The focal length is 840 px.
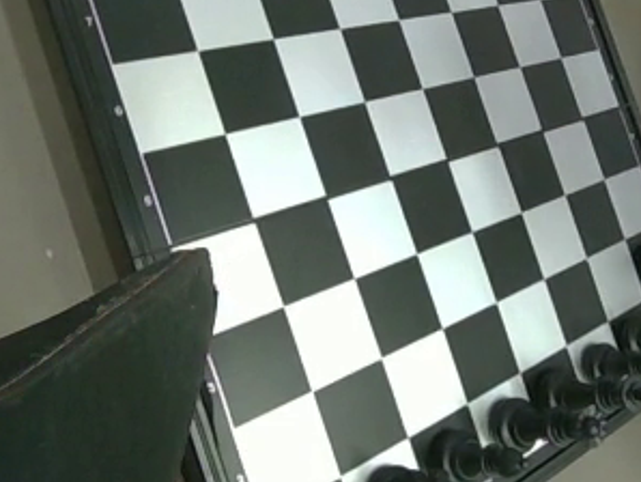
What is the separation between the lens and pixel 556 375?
1.314ft

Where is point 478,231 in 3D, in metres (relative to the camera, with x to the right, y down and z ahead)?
(0.076, -0.005, 0.399)

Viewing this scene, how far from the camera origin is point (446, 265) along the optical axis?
38.6 cm

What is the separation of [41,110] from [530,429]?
243 millimetres

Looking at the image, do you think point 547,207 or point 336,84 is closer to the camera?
point 336,84

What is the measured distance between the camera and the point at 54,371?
0.327 feet

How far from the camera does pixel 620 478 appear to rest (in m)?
0.448

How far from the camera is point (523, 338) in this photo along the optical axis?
1.319 feet

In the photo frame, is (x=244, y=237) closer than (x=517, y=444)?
Yes

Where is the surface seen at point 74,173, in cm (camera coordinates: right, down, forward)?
(-9.1, -2.6, 33.1)

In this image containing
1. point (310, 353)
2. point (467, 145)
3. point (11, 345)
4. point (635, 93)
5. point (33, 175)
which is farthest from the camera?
point (635, 93)

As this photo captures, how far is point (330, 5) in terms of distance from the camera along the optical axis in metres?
0.378

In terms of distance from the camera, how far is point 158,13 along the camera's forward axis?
33.6cm

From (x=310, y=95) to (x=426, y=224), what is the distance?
7.9cm

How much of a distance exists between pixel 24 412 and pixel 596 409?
31.8 cm

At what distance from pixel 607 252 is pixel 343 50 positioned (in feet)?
0.606

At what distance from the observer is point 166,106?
1.090 feet

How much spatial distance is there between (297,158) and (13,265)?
114 mm

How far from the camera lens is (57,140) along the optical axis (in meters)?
0.330

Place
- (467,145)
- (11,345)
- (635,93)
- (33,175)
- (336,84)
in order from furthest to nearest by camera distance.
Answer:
(635,93)
(467,145)
(336,84)
(33,175)
(11,345)

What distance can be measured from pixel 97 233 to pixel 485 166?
0.183m

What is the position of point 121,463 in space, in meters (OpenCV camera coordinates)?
(-0.025, 0.029, 0.118)

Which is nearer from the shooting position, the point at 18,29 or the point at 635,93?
the point at 18,29
